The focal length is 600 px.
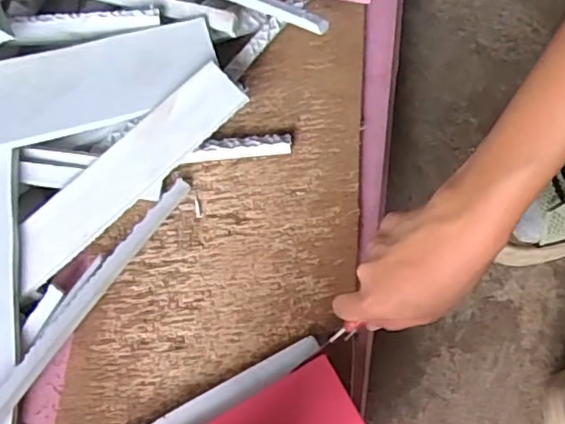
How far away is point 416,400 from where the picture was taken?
19.97 inches

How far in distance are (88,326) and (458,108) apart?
403mm

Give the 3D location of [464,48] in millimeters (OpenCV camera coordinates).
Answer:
(193, -174, 631)

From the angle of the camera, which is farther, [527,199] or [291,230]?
[291,230]

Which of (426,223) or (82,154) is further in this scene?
(82,154)

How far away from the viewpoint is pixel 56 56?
0.512m

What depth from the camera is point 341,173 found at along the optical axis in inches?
20.22

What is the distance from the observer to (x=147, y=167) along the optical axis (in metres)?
0.513

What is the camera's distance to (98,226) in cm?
50.8

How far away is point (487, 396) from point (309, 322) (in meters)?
0.173

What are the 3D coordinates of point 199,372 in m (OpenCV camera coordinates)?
(-0.063, 0.124, 0.468)

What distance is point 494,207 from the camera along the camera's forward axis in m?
0.314

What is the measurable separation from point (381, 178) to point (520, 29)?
10.38 inches

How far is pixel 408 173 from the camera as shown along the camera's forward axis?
0.588 metres

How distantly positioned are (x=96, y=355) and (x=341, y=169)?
0.250 metres

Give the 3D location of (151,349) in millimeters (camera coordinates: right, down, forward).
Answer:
(-102, 108, 481)

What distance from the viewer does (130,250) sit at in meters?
0.504

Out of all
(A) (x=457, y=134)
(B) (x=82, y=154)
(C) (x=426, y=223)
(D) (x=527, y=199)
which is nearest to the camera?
(D) (x=527, y=199)

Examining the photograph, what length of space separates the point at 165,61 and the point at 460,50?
1.014ft

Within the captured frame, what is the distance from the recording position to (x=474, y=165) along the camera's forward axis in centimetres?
32.0

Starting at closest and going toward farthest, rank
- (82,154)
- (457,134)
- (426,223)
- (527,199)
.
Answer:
(527,199) → (426,223) → (82,154) → (457,134)

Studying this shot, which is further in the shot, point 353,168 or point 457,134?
point 457,134

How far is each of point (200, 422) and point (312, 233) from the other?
0.553 feet
